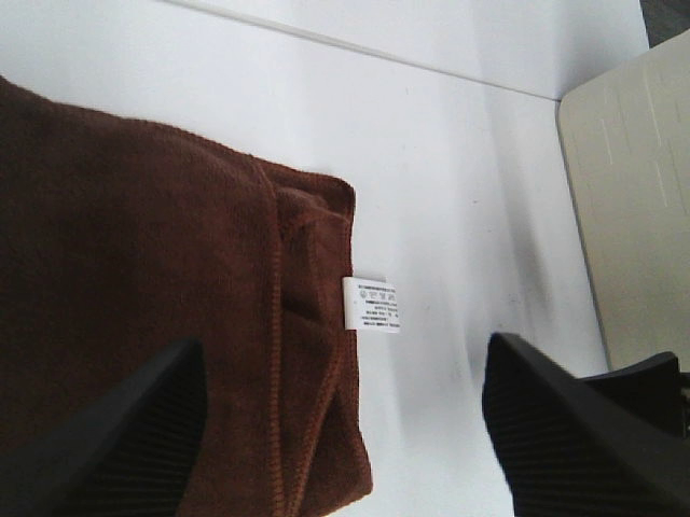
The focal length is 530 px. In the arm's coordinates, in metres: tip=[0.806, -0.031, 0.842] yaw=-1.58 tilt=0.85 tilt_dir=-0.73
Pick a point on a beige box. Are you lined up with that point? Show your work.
Beige box: at (636, 194)
Going straight down, the gripper lands at: (162, 367)
Gap right in the picture ≈ 0.300 m
Gap up in the picture ≈ 0.119 m
Picture right, in the arm's axes = (cos(yaw), sin(yaw)) = (cos(-1.58), sin(-1.58)) = (-0.009, -1.000)
Picture up, in the arm's axes = (-sin(yaw), cos(yaw)) = (1.000, -0.009)
Move = gap right * picture right + gap up * picture up = 0.300 * (-0.009, -1.000) + 0.119 * (1.000, -0.009) = (0.116, -0.301) m
Goal = tip + move = (0.806, -0.031) + (0.116, -0.301) = (0.922, -0.332) m
Length of the move = sqrt(0.116^2 + (-0.301)^2) = 0.323 m
Lined up (within 0.02 m)? 0.323 >= 0.02, so no
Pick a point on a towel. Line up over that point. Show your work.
Towel: at (141, 248)
Going straight down, the gripper lands at: (162, 367)
Gap right in the picture ≈ -0.016 m
Gap up in the picture ≈ 0.043 m
Picture right, in the arm's axes = (cos(yaw), sin(yaw)) = (cos(-1.58), sin(-1.58)) = (-0.009, -1.000)
Picture up, in the arm's axes = (-sin(yaw), cos(yaw)) = (1.000, -0.009)
Move = gap right * picture right + gap up * picture up = -0.016 * (-0.009, -1.000) + 0.043 * (1.000, -0.009) = (0.043, 0.016) m
Goal = tip + move = (0.806, -0.031) + (0.043, 0.016) = (0.849, -0.015) m
Length of the move = sqrt(0.043^2 + 0.016^2) = 0.046 m
Already lined up (within 0.02 m)? 0.046 >= 0.02, so no
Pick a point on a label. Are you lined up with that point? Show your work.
Label: at (372, 305)
Going straight down, the gripper lands at: (162, 367)
Gap right in the picture ≈ 0.096 m
Gap up in the picture ≈ 0.030 m
Picture right, in the arm's axes = (cos(yaw), sin(yaw)) = (cos(-1.58), sin(-1.58)) = (-0.009, -1.000)
Picture up, in the arm's axes = (-sin(yaw), cos(yaw)) = (1.000, -0.009)
Move = gap right * picture right + gap up * picture up = 0.096 * (-0.009, -1.000) + 0.030 * (1.000, -0.009) = (0.029, -0.096) m
Goal = tip + move = (0.806, -0.031) + (0.029, -0.096) = (0.835, -0.127) m
Length of the move = sqrt(0.029^2 + (-0.096)^2) = 0.100 m
Lined up (within 0.02 m)? 0.100 >= 0.02, so no
